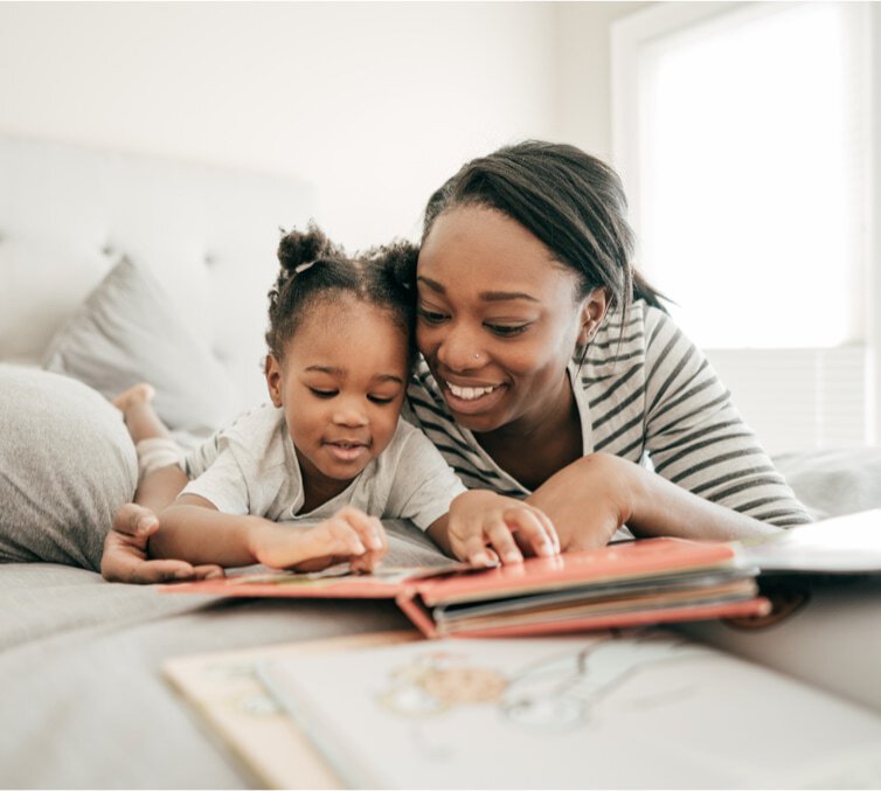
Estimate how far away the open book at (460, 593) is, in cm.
51.4
